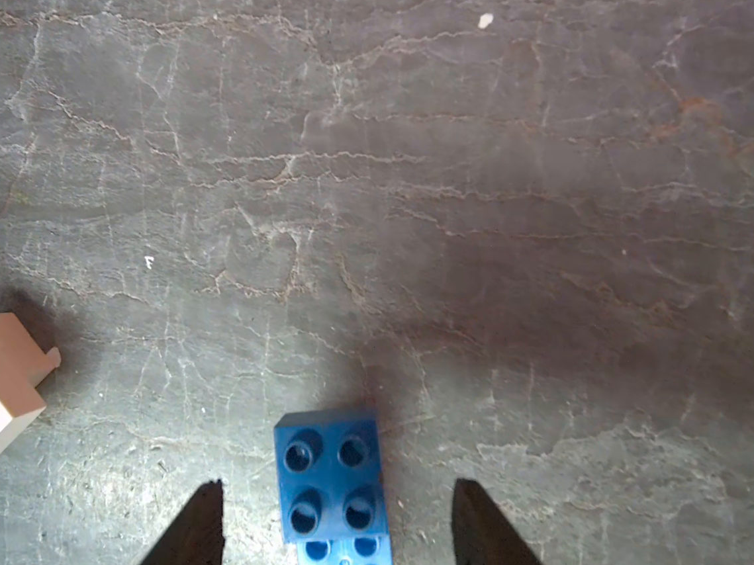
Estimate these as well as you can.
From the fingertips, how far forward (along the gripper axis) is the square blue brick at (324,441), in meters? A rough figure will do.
Along the gripper's pointing direction, the square blue brick at (324,441) lies ahead of the fingertips by 0.03 meters.
